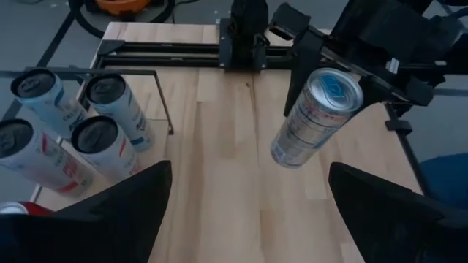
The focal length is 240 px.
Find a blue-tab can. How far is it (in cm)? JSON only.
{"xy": [107, 90], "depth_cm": 32.2}
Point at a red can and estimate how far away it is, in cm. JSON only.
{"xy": [15, 207], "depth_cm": 26.7}
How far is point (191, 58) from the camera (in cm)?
64.0
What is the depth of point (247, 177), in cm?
47.7
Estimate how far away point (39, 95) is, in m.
0.315
